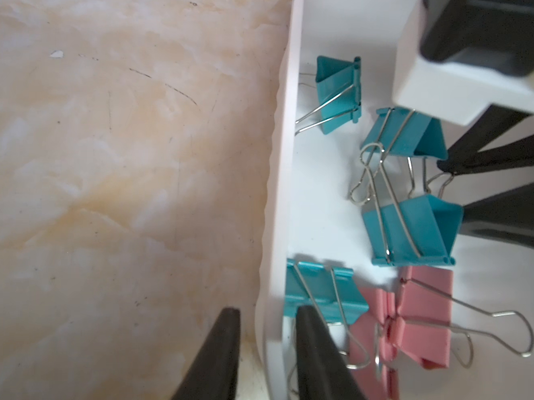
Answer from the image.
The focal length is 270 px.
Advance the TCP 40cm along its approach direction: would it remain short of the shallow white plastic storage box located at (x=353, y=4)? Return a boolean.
False
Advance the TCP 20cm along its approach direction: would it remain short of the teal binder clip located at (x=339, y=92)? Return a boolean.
False
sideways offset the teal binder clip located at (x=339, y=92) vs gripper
From here, 47mm to the right.
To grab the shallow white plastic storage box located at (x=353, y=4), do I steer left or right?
It's right for the shallow white plastic storage box located at (x=353, y=4).
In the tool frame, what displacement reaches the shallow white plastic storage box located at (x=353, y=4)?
The fingertips will meet the shallow white plastic storage box located at (x=353, y=4) after a gripper-frame move of 63mm to the right, 99mm up and 154mm forward.
